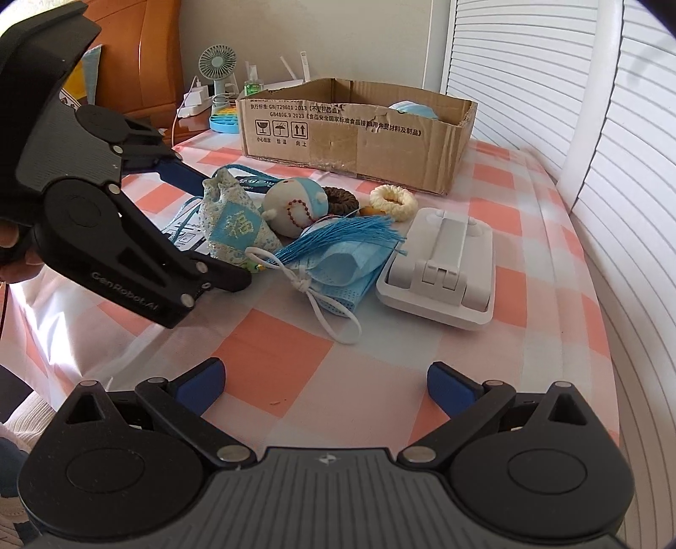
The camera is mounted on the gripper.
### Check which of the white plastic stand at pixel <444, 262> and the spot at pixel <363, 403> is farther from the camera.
white plastic stand at pixel <444, 262>

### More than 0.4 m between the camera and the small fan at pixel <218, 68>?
Yes

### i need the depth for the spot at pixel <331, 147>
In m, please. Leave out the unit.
0.307

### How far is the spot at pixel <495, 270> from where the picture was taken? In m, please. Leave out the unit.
0.215

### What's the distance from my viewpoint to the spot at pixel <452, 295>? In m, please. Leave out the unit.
0.174

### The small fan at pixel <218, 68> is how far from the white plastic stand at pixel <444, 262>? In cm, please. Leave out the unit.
79.9

